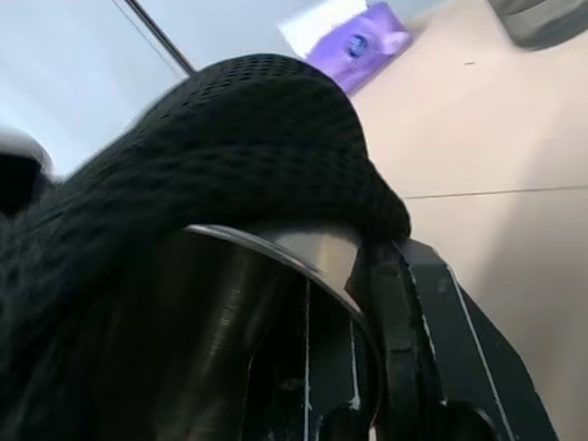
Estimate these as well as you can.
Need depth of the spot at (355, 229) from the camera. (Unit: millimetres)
74 mm or so.
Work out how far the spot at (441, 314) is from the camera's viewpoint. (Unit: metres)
I'd estimate 0.064 m.
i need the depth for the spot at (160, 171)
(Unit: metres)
I'd say 0.062 m.
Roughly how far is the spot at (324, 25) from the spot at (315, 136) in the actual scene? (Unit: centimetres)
Estimated: 61.5 cm.
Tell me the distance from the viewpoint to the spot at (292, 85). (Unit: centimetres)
Close to 7.9 cm.
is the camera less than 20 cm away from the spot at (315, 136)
Yes.
